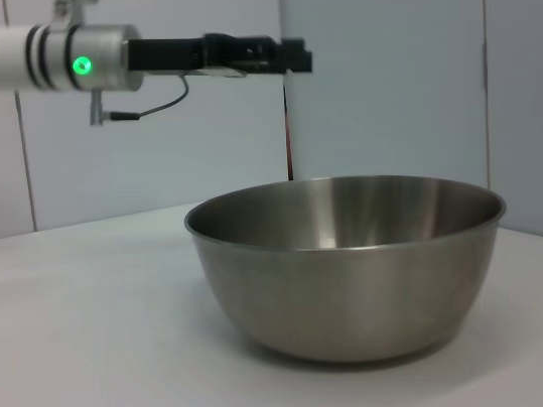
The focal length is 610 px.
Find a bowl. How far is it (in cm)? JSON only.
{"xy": [342, 268], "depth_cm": 33.5}
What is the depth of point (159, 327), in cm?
47.0
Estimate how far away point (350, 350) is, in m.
0.363
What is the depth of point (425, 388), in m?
0.356
